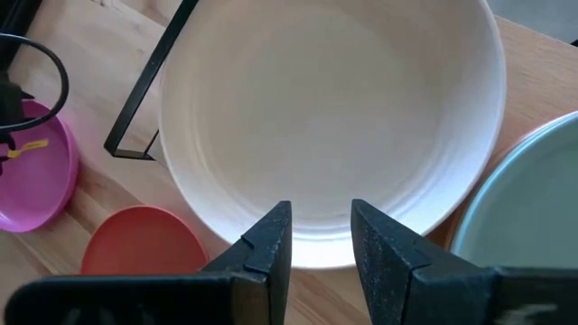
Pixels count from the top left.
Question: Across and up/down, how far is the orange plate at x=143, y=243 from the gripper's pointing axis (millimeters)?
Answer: left 214 millimeters, then down 183 millimeters

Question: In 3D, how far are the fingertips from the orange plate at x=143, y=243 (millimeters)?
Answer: 364 millimeters

